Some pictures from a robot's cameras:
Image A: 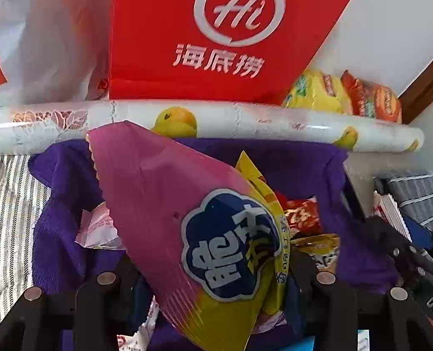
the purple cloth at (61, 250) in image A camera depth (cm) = 16.3
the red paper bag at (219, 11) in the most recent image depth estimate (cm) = 19.5
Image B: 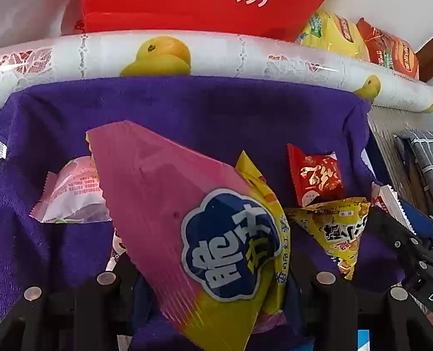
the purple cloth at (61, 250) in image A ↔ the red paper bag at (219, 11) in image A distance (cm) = 23.8
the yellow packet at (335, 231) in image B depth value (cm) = 17.6
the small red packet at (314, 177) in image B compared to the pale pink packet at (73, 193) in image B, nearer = pale pink packet
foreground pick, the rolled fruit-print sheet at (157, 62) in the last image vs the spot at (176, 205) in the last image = spot at (176, 205) in the last image
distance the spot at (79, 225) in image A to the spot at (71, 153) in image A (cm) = 6.4
